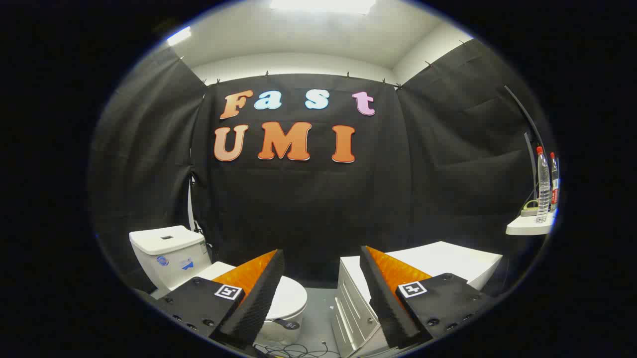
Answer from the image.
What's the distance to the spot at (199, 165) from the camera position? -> About 1131 mm
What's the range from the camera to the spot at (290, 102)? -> About 1169 mm
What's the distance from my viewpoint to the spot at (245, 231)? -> About 1143 mm
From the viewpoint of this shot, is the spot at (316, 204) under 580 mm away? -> No
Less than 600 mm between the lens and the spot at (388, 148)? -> No
